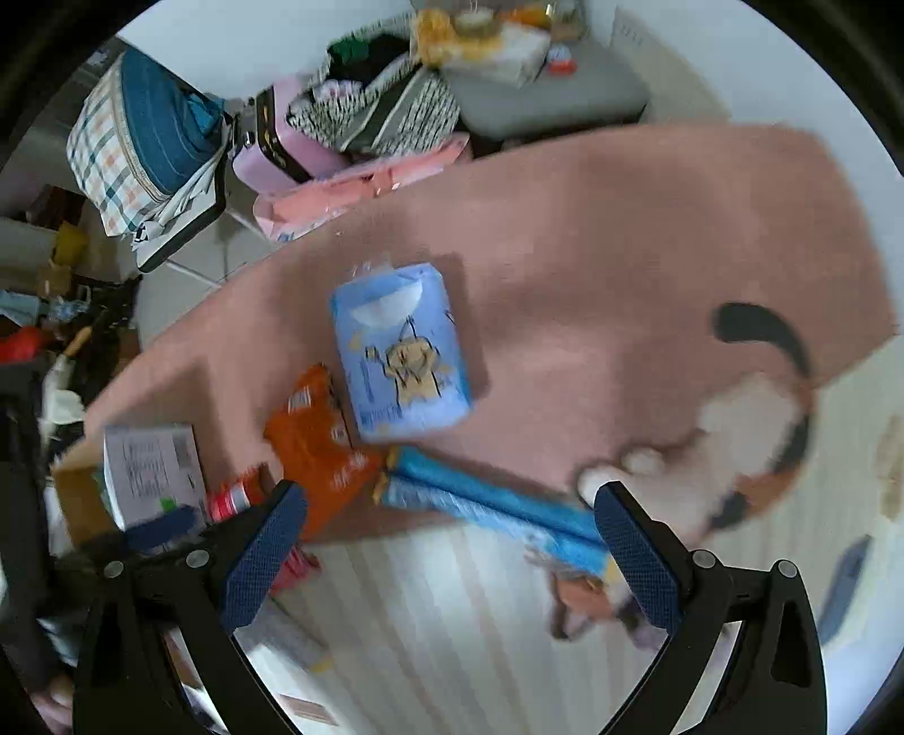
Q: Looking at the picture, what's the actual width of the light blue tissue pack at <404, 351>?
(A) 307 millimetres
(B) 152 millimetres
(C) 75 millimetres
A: (C) 75 millimetres
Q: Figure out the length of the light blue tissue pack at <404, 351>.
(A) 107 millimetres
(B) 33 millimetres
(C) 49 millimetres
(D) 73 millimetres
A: (A) 107 millimetres
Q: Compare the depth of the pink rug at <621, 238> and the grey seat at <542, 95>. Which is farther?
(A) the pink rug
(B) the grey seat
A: (B) the grey seat
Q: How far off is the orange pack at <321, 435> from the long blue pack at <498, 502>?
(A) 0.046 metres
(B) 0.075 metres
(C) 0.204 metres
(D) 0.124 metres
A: (D) 0.124 metres
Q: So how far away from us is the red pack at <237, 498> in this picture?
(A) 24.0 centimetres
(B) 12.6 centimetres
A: (A) 24.0 centimetres
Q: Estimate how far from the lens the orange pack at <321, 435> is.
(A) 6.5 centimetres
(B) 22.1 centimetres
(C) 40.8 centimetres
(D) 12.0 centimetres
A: (B) 22.1 centimetres
